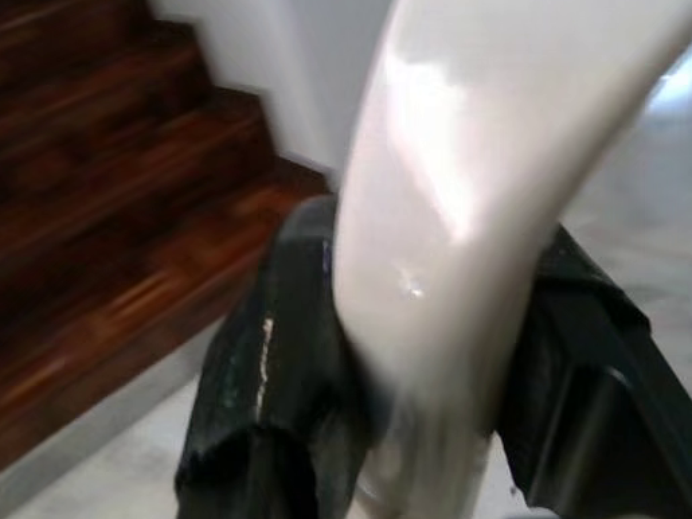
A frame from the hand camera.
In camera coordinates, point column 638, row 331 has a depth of 61 mm.
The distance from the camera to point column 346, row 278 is 61 mm.
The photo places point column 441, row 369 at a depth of 60 mm.
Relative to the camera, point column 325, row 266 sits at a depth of 64 mm.
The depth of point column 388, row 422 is 67 mm.
